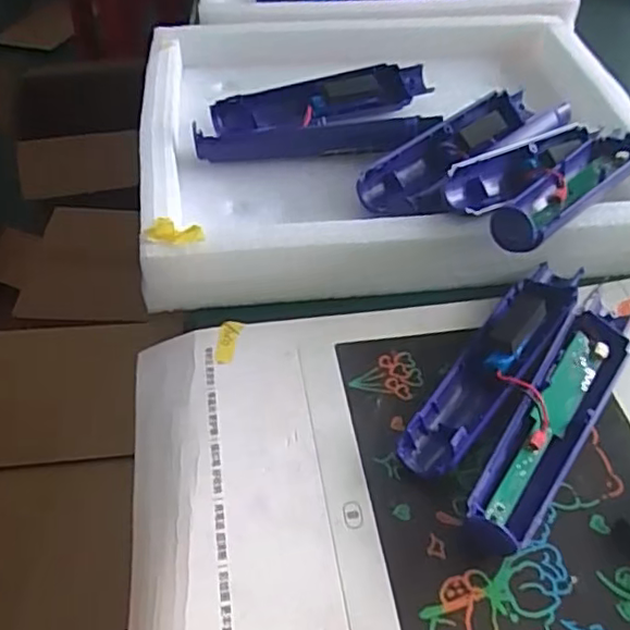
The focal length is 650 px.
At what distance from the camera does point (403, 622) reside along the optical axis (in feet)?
0.89

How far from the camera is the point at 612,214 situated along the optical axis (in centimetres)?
39.6

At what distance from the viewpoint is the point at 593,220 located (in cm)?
39.0

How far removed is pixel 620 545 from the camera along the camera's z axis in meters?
0.29

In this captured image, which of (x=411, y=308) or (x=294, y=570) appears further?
(x=411, y=308)

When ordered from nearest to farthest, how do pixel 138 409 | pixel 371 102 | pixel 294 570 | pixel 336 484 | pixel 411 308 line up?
pixel 294 570 < pixel 336 484 < pixel 138 409 < pixel 411 308 < pixel 371 102

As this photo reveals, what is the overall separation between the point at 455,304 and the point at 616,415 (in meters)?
0.11

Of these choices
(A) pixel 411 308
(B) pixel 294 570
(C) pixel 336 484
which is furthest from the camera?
(A) pixel 411 308

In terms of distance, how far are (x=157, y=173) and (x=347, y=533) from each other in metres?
0.27

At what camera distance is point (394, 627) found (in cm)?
26.9

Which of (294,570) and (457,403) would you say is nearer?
(294,570)

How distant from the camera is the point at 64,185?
1531mm

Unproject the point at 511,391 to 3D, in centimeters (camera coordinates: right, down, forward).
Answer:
(10.0, 3.9, 32.5)

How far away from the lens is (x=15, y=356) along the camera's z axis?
0.80 metres

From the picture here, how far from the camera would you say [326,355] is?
0.37 meters

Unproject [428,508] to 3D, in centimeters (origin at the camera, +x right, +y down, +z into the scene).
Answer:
(5.4, 9.3, 30.5)

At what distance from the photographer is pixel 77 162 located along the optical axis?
1.47 metres

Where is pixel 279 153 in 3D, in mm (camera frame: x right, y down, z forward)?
(-25, -112, 462)

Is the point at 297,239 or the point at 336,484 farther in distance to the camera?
the point at 297,239

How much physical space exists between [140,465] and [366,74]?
1.121ft

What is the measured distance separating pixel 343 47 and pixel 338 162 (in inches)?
6.24

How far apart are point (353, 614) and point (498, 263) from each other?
0.22m
